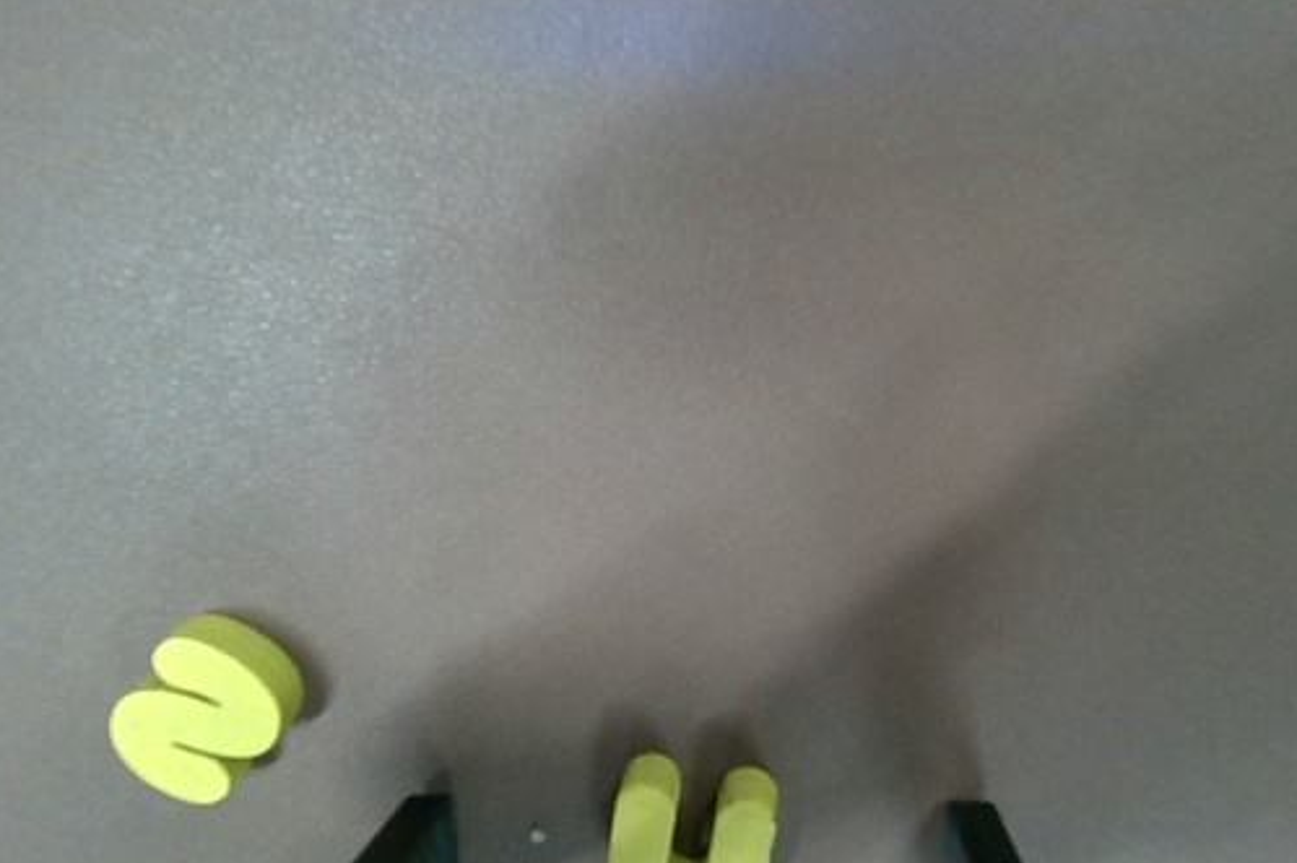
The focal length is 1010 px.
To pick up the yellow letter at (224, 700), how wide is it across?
26 mm

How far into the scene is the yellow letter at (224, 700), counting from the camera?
136 mm

